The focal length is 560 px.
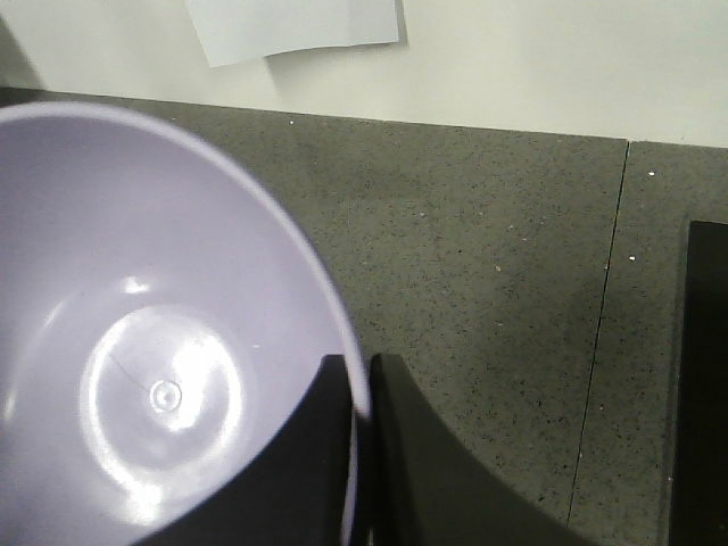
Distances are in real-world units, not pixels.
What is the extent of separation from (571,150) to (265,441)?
52.9 cm

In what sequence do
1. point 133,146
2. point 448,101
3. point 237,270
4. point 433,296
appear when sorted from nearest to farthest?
point 133,146 → point 237,270 → point 433,296 → point 448,101

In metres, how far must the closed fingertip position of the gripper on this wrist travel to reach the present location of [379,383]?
0.020

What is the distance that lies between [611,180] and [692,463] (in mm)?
278

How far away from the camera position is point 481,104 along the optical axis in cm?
62.2

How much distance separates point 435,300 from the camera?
20.21 inches

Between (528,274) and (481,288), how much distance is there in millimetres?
44

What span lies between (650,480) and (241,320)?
13.89 inches

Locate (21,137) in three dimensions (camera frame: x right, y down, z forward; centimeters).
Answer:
(-7.5, -2.6, 12.5)

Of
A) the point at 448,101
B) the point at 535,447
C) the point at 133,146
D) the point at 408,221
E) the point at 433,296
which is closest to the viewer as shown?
the point at 133,146

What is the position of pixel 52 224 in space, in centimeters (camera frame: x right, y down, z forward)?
(-8.2, -0.8, 15.1)

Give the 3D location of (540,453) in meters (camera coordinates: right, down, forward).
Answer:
(0.130, 0.146, 0.413)

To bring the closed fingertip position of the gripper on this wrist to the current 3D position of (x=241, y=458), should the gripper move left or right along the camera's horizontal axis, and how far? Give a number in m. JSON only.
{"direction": "left", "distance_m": 0.034}

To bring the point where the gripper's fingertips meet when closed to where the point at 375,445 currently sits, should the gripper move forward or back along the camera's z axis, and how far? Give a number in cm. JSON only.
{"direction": "back", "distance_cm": 2.4}

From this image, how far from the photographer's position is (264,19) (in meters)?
0.581

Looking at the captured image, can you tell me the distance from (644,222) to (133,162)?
0.497m

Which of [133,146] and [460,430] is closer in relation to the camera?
[133,146]

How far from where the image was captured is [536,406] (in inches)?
17.12

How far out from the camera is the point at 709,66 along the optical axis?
1.655 ft

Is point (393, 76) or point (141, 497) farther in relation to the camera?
point (393, 76)

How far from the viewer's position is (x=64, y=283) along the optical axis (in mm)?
162

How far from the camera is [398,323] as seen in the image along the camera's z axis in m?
0.506

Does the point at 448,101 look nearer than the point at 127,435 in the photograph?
No

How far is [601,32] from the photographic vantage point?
1.692 ft

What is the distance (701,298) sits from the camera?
45.8 centimetres

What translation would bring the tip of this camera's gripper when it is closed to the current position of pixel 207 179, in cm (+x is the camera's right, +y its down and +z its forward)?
(-3.8, -4.8, 1.6)

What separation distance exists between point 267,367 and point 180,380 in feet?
0.094
